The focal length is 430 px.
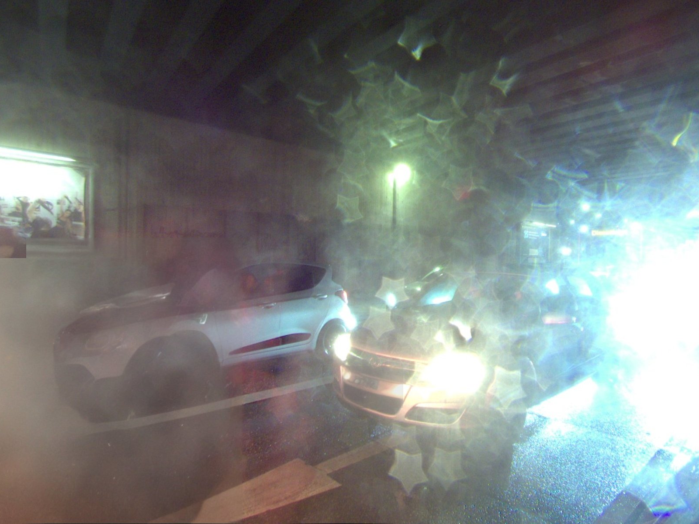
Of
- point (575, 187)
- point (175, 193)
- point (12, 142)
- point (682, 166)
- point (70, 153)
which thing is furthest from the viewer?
point (575, 187)

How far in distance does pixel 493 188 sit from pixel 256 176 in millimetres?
14554

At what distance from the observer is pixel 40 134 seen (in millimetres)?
8983

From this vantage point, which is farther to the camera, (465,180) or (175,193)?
(465,180)

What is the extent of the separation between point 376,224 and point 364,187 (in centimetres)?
140

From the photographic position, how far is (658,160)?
17.1m

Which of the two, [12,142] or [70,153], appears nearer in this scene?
[12,142]

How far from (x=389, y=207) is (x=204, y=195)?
7374 millimetres

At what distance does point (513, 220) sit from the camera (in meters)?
23.3

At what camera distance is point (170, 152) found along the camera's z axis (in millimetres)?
10825

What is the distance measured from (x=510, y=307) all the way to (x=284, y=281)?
113 inches

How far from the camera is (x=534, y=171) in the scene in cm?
1956

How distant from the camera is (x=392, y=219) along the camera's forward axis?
1656cm

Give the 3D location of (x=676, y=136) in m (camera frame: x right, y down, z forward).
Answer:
(10.47, -3.86, 14.04)

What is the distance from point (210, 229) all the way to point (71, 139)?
3672mm

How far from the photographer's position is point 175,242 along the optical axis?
10.9 m

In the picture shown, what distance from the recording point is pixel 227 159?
11.9m

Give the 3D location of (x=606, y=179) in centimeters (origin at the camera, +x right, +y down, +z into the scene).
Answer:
(1272, -392, 2167)

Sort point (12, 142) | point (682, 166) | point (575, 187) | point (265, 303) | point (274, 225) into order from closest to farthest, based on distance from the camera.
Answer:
1. point (265, 303)
2. point (12, 142)
3. point (274, 225)
4. point (682, 166)
5. point (575, 187)

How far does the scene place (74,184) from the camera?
30.6 ft

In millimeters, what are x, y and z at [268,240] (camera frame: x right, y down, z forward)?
(-2390, -605, 12824)

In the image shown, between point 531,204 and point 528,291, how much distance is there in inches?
870

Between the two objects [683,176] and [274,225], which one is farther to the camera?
[683,176]
